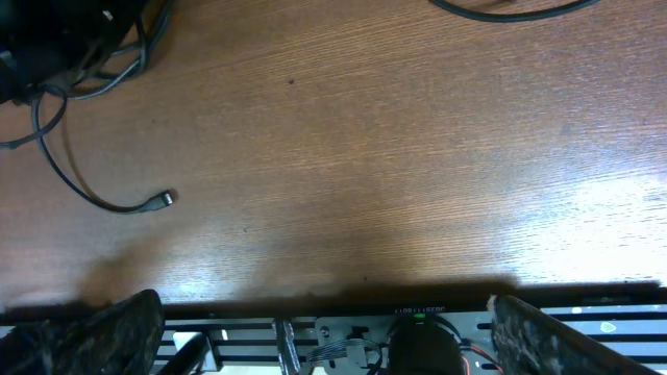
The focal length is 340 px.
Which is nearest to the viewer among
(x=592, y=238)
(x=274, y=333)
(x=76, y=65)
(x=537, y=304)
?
(x=76, y=65)

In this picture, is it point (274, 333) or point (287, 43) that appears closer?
point (287, 43)

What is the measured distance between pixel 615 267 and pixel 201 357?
0.41 meters

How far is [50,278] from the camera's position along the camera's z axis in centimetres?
44.2

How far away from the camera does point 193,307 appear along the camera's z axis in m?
0.40

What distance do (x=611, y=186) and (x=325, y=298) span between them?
0.884 ft

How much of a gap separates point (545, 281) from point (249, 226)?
0.927 feet

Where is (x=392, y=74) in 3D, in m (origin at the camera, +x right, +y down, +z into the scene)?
(0.052, -0.095, 0.286)

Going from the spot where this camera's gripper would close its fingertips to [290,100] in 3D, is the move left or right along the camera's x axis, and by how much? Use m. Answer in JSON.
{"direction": "left", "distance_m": 0.037}

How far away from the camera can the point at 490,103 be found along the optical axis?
0.27 metres

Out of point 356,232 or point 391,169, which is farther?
point 356,232

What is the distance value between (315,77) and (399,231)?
0.16 meters

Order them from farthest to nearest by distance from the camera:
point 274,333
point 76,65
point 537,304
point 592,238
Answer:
point 274,333 → point 537,304 → point 592,238 → point 76,65

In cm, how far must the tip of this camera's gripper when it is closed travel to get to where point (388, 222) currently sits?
22.8

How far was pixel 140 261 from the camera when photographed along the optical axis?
0.40 m

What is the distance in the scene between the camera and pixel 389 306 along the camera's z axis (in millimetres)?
326

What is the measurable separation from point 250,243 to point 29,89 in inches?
8.53

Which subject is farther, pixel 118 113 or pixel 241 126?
pixel 118 113

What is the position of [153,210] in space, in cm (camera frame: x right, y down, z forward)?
(-19.8, 2.7, 37.7)

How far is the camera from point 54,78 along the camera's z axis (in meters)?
0.24

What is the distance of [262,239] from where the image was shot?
35.2cm

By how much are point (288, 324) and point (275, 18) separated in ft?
0.96

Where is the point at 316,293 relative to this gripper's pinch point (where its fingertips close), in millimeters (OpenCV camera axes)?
(-15, 76, 257)

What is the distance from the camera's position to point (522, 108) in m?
0.27

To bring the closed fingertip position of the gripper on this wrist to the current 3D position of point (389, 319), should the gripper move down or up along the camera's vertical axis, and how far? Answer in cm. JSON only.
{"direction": "down", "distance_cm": 8.6}

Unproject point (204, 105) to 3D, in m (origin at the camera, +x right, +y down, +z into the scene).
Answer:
(-0.124, -0.080, 0.333)

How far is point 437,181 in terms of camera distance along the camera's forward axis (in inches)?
11.70
